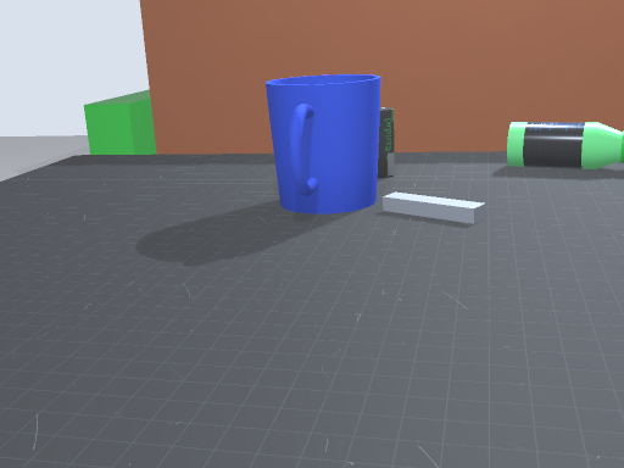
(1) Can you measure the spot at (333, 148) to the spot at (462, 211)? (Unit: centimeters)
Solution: 11.1 centimeters
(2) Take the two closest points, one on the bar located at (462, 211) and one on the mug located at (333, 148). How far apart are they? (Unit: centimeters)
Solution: 1.7 centimeters
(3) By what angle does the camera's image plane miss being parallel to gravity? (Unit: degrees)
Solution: 16°
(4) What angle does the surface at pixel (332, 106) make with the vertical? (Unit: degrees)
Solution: 3°
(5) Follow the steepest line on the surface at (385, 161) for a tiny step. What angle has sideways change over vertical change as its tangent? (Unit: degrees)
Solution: 0°
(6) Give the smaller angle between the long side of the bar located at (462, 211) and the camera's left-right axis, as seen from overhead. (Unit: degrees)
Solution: 39°
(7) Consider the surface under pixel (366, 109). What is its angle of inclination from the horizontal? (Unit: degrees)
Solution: 87°
